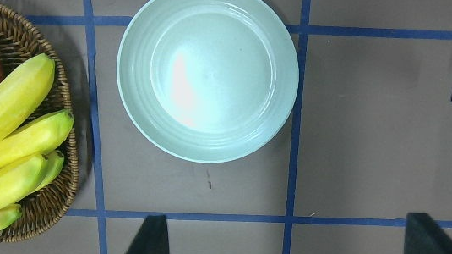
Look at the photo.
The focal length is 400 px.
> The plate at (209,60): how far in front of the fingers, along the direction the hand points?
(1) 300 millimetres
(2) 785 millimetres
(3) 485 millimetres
(1) 300 millimetres
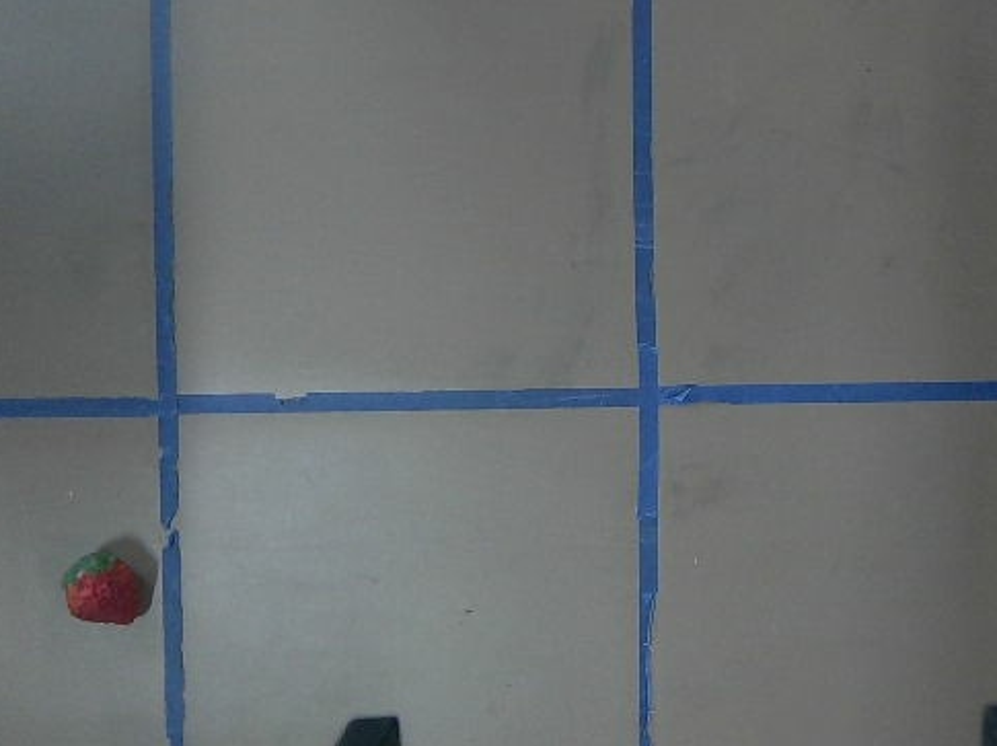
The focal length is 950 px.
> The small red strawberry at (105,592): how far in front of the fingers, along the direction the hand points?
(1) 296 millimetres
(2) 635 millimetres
(1) 296 millimetres
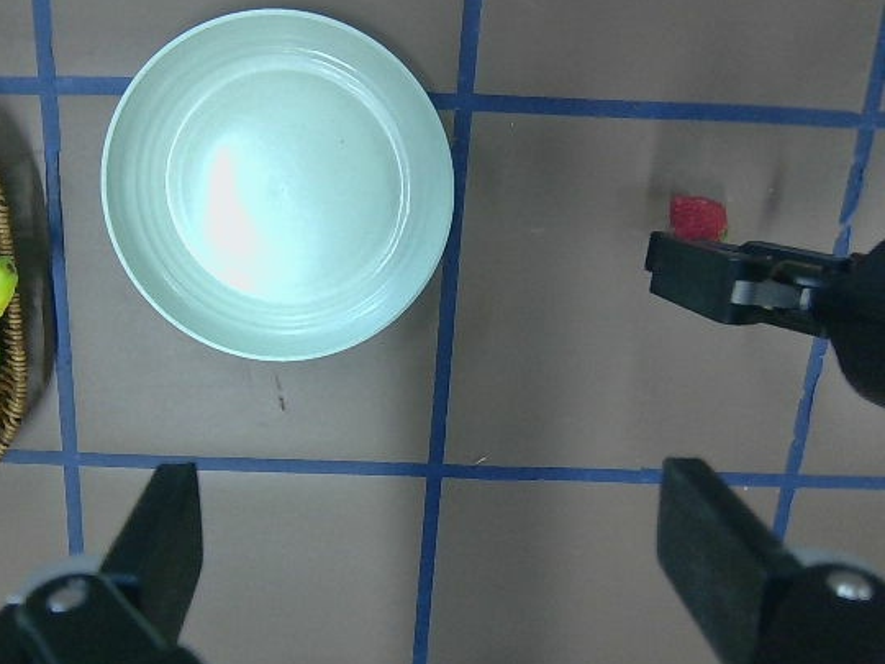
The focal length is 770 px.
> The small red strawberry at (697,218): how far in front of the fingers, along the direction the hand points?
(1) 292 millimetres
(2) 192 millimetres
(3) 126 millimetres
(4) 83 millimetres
(1) 292 millimetres
